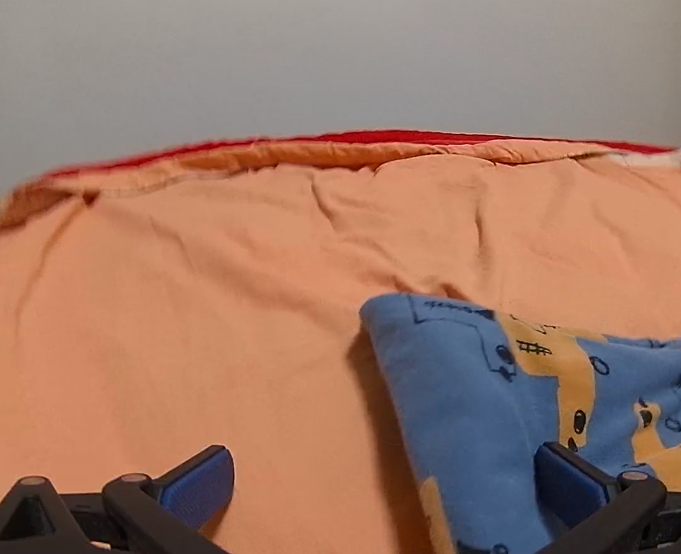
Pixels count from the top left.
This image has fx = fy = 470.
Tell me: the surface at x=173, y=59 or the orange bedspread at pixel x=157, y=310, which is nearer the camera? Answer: the orange bedspread at pixel x=157, y=310
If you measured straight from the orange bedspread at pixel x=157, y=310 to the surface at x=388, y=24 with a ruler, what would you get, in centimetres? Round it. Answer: 133 centimetres
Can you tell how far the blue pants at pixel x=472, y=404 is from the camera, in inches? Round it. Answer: 5 inches
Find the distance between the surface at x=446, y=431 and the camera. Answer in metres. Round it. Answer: 0.13 metres
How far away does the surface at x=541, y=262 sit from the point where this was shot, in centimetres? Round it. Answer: 30 centimetres
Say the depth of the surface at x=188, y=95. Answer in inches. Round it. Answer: 49 inches
